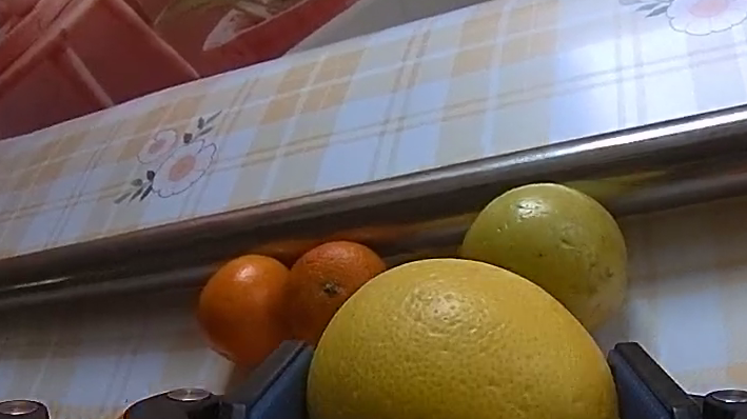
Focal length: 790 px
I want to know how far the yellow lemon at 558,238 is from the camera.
roughly 216 millimeters
